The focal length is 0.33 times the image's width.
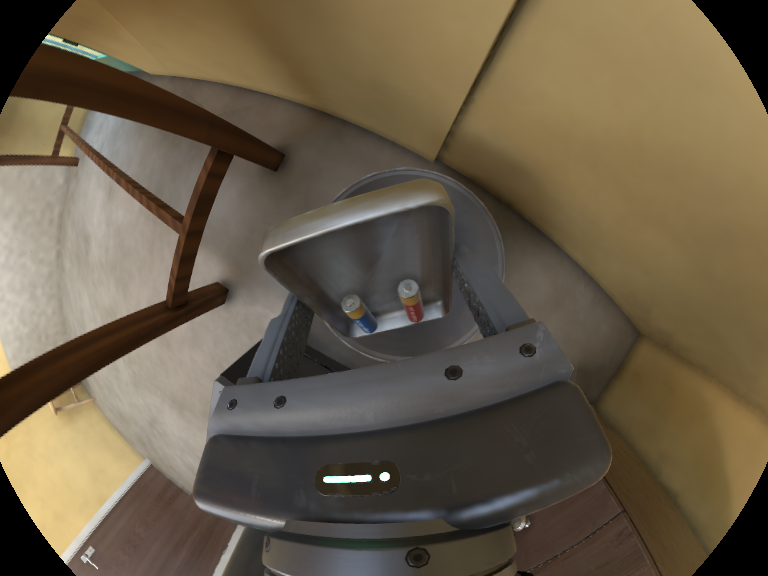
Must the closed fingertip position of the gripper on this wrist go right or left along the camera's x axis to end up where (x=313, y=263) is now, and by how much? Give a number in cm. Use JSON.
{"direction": "left", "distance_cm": 3.5}

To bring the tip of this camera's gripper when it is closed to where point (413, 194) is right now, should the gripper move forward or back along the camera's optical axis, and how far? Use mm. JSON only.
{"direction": "back", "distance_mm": 60}

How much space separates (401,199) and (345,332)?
135 millimetres

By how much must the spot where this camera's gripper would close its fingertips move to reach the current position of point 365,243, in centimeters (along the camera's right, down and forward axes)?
(-0.5, -1.8, -2.4)

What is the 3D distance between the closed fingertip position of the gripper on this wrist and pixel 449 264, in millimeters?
45

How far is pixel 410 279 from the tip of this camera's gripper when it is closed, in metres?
0.026

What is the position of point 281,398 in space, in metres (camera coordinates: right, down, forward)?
(-0.031, 0.033, 0.067)

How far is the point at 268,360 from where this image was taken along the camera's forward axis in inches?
4.02

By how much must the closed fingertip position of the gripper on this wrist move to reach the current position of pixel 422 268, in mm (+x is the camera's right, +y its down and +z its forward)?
(29, -7, 7)

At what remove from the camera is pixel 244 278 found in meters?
0.591

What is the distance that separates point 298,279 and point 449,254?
85 mm

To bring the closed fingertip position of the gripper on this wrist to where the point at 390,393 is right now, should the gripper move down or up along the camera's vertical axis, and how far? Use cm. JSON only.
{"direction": "down", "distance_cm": 3.2}

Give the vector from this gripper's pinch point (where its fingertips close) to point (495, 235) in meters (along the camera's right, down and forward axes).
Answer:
(0.138, -0.057, 0.125)

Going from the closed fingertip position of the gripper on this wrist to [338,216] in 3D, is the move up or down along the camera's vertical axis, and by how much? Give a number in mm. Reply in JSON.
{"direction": "up", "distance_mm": 23}

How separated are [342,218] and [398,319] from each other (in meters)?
0.127

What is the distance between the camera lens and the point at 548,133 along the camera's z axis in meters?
0.198

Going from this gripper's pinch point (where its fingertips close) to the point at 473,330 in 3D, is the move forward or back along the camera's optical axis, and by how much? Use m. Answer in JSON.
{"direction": "forward", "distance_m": 0.153}

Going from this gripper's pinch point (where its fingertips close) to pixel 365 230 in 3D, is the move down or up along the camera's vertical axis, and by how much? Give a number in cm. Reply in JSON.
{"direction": "up", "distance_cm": 2.3}

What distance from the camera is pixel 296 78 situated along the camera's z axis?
33.6 cm

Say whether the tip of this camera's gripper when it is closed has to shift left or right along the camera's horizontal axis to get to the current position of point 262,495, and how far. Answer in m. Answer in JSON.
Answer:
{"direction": "left", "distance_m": 0.025}
